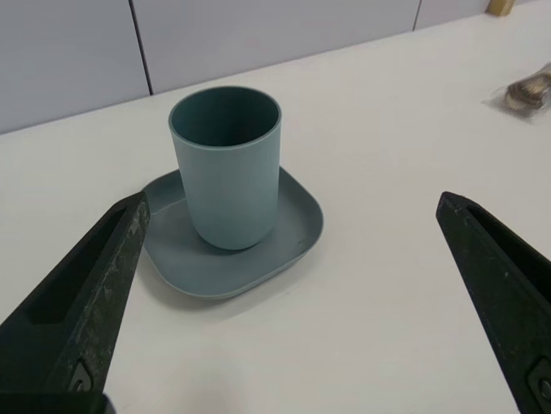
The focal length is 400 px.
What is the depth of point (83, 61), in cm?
42.3
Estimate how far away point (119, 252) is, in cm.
9.8
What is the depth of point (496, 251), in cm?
9.4
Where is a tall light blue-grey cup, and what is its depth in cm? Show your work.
Pixel: (225, 119)
Opposite edges: (225, 87), (225, 248)
Span in the image = 248 - 87 = 161 px
Real span ≈ 11.7 cm
Depth = focal length × real span / span in the image = 400 × 11.7 / 161 = 29.1 cm
